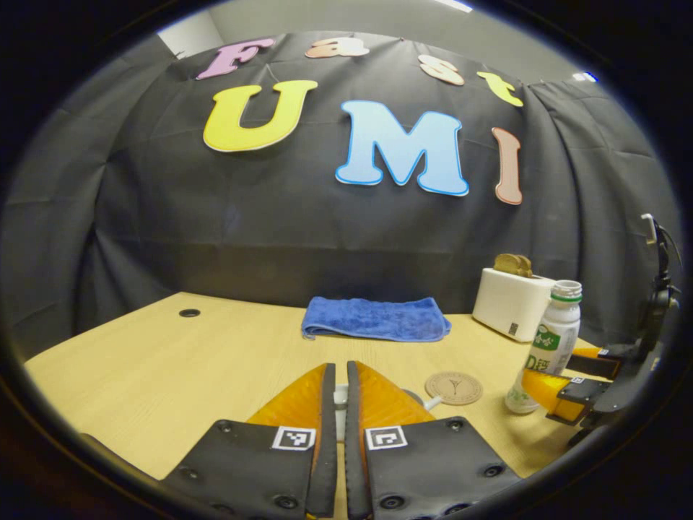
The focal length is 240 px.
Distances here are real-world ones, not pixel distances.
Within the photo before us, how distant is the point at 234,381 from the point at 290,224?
45.4cm

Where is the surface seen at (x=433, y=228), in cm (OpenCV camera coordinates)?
(24.8, -10.1, 61.3)

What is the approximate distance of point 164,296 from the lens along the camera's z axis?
599 mm

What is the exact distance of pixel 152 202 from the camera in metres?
0.52

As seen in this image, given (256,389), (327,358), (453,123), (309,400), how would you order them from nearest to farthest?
(309,400), (256,389), (327,358), (453,123)

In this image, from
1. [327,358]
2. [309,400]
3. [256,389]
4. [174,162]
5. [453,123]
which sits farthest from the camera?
[453,123]

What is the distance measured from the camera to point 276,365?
0.34 m

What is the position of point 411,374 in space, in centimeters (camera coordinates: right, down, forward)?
(11.6, 22.5, 34.1)

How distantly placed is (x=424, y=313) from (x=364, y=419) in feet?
1.73

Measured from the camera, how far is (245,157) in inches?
21.82

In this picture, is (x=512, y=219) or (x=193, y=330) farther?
(x=512, y=219)

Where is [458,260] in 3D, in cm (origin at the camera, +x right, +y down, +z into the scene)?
(33.4, 0.0, 62.8)

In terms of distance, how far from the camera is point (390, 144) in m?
0.58

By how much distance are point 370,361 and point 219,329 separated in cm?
33.7

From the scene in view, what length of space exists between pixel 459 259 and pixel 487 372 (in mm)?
396

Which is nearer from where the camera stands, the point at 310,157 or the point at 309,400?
the point at 309,400

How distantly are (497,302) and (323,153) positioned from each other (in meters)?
0.67

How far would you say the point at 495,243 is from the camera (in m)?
0.62

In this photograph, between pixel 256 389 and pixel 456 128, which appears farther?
pixel 456 128

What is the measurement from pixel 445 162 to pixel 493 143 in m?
0.26

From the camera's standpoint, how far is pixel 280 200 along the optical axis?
1.918 ft

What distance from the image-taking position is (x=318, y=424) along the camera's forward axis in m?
0.07

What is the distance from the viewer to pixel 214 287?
620 millimetres
